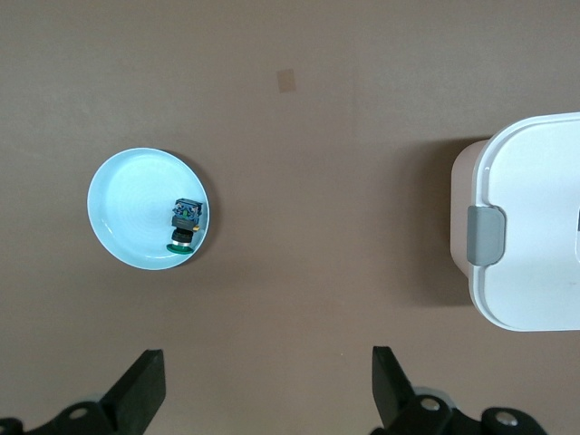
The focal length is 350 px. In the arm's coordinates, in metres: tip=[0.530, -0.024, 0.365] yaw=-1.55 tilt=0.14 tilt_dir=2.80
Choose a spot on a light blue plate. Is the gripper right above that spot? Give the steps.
Light blue plate: pixel (136, 188)
Where the gripper would land: (298, 208)
Offset right in the picture ≈ -0.246 m
Offset up in the picture ≈ 0.033 m
Picture right, in the arm's axes = (cos(yaw), sin(yaw)) = (cos(-1.55), sin(-1.55)) = (0.021, -1.000)
Picture up, in the arm's axes = (-sin(yaw), cos(yaw)) = (1.000, 0.021)
Move = offset right * picture right + offset up * picture up = -0.246 * (0.021, -1.000) + 0.033 * (1.000, 0.021) = (0.028, 0.247) m
New position = tip + move = (0.530, -0.024) + (0.028, 0.247) = (0.558, 0.223) m
Length of the move = sqrt(0.028^2 + 0.247^2) = 0.249 m
Lined up (within 0.02 m)? 0.249 >= 0.02, so no
